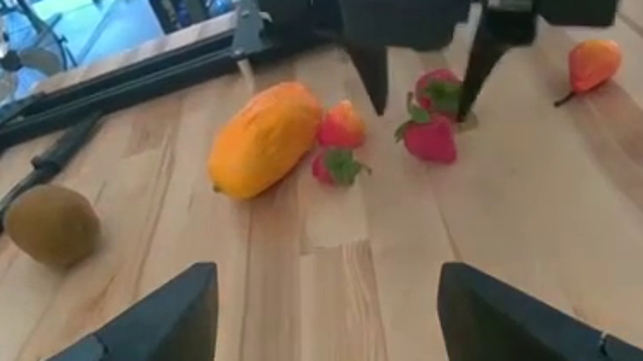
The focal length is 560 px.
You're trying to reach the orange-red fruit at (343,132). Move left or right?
right
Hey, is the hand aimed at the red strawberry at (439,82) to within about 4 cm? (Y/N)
N
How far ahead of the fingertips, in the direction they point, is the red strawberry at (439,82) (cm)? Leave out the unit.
28.6
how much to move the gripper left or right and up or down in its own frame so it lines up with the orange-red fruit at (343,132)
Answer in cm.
right: 2.8; down: 4.2
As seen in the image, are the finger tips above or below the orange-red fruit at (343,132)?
below
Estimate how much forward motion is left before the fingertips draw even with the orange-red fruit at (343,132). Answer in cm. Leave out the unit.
29.2
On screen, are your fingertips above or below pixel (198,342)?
above
